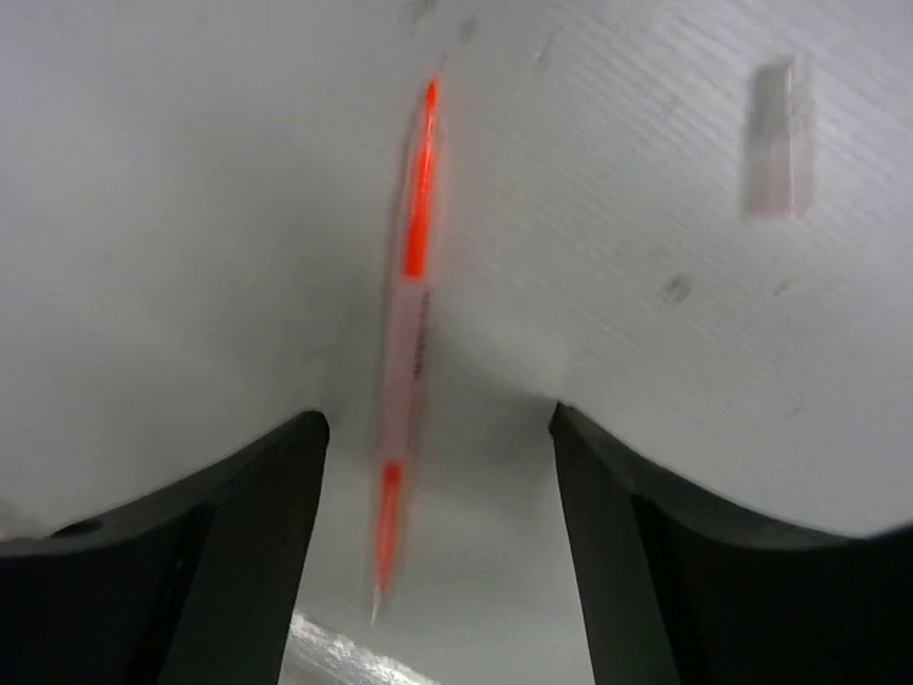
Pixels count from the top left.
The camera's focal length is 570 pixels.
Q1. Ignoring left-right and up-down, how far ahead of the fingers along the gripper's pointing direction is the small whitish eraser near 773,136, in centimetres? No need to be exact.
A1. Roughly 4 cm.

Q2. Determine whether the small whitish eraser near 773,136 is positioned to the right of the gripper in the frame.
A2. Yes

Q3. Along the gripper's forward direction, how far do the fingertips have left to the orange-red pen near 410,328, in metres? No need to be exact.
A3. 0.02 m or so.

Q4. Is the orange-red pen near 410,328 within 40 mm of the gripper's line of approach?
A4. Yes

